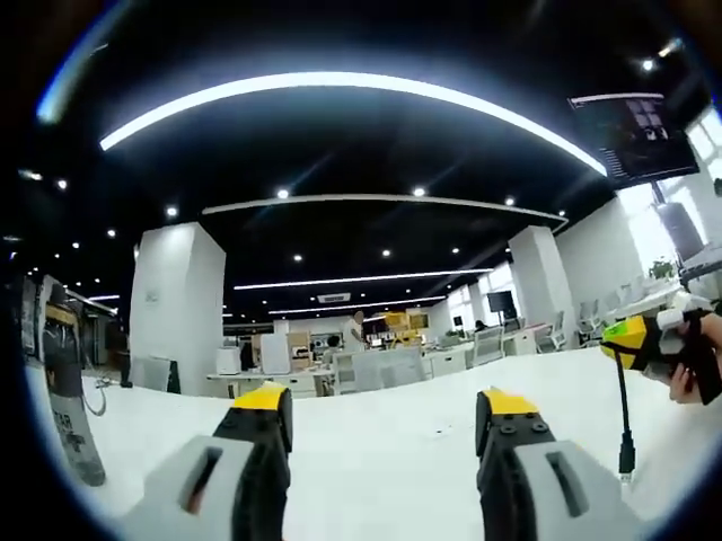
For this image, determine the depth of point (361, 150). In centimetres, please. about 226.9 centimetres
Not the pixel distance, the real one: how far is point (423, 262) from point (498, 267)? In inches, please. about 90.6 inches
